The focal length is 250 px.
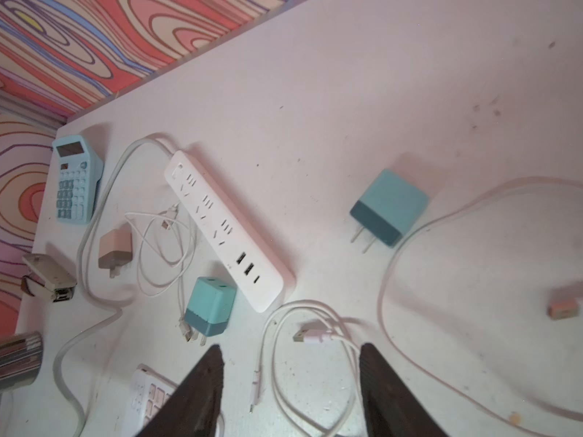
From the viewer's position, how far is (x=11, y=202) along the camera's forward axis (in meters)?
0.549

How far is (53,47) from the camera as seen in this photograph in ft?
1.404

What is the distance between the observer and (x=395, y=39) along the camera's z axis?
0.775 feet

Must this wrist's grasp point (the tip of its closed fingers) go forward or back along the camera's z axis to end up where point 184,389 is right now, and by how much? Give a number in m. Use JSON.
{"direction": "back", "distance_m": 0.024}

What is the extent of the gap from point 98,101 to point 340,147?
59.2cm

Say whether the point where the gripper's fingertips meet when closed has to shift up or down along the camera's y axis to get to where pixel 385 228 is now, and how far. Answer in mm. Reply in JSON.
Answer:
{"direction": "up", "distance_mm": 43}

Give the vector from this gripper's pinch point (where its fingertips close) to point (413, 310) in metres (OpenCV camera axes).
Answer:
(0.094, 0.016, 0.094)

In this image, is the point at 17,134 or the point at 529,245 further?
the point at 17,134

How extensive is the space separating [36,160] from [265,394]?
742mm

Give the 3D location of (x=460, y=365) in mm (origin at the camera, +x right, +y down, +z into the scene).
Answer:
(118, 96, 170)

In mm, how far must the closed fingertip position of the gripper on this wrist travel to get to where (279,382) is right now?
162

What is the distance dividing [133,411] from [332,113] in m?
0.405

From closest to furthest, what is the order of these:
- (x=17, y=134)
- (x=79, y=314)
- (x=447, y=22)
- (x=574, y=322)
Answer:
(x=574, y=322) → (x=447, y=22) → (x=79, y=314) → (x=17, y=134)

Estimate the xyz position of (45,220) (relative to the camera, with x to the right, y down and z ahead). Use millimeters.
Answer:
(-532, 3, 532)

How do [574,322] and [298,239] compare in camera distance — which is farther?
[298,239]

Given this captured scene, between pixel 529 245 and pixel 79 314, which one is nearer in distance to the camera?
pixel 529 245

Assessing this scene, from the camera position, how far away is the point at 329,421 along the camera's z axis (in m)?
0.202

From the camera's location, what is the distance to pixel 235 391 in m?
0.248

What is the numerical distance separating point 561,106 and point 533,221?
7.9 cm

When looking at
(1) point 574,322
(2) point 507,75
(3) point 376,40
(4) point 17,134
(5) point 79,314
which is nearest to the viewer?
(1) point 574,322

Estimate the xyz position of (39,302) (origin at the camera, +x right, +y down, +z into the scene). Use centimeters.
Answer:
(-48.4, 15.2, 47.4)

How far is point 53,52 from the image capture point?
1.439 feet

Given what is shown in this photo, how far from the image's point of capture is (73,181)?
451 millimetres

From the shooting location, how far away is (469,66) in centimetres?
20.2

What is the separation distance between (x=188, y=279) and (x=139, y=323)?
101 mm

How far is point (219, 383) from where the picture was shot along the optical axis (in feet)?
0.300

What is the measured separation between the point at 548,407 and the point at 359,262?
5.43 inches
